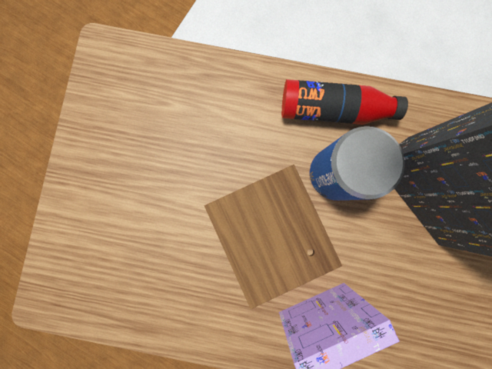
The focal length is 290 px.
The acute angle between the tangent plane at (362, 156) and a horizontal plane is 0 degrees.
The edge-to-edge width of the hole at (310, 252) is 1.0 centimeters.
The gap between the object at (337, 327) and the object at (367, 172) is 11.0 centimeters.
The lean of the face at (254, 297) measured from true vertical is 90 degrees.
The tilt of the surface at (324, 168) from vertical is 0 degrees.
